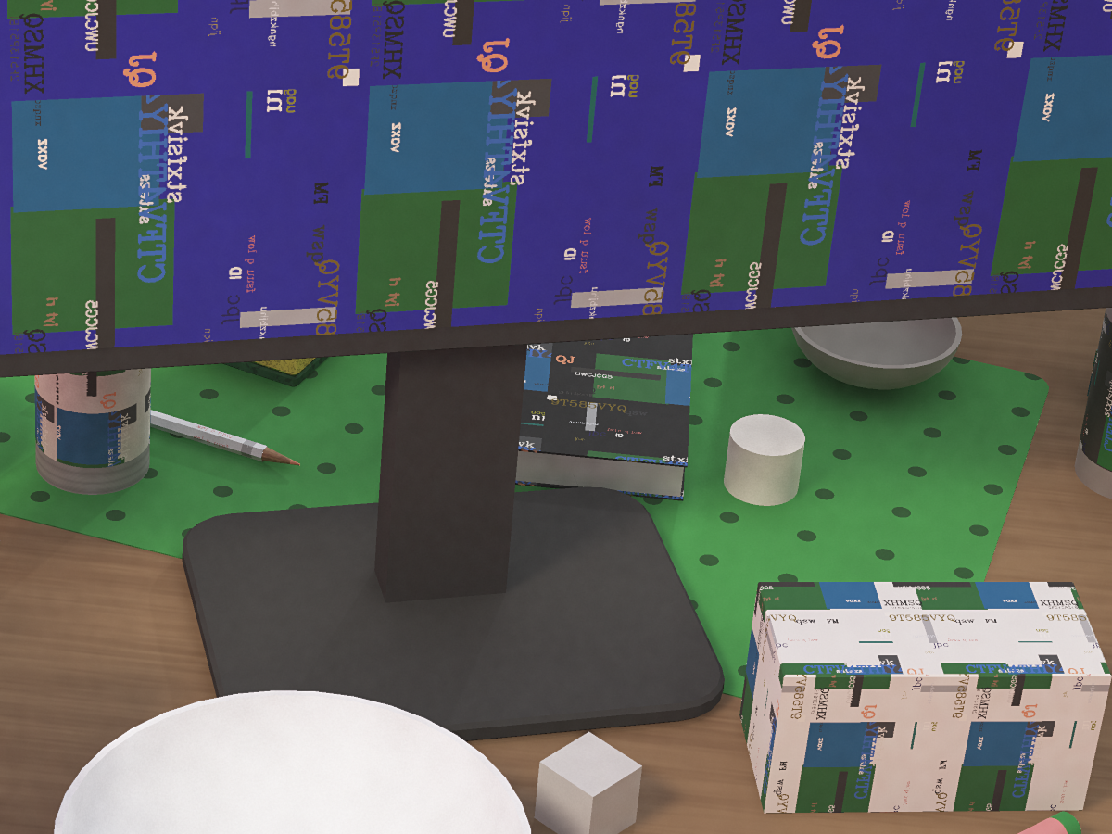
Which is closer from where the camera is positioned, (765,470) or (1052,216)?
(1052,216)

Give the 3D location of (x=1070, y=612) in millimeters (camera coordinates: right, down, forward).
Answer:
(217, 83, 1348)

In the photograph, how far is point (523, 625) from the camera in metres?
1.414

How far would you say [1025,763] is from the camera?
1.334m

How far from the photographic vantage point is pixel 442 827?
1.275 metres

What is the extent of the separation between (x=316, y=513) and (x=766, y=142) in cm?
29.4

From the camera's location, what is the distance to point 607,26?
1.276 m

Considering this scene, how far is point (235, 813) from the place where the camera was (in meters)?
1.286

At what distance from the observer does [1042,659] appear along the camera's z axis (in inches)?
51.91

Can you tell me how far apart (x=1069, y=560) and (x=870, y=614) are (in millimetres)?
207

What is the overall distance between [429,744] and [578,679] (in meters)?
0.120

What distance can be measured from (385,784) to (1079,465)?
1.461 feet

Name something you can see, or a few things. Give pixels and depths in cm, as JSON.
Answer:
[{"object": "block", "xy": [587, 789], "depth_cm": 129.2}, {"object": "box", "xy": [922, 697], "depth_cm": 130.9}]

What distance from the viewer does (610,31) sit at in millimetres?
1278

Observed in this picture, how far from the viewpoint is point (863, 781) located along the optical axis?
1.330 meters

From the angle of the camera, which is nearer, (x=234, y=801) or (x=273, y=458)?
(x=234, y=801)

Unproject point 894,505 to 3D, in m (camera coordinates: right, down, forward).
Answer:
(0.162, 0.042, 1.535)
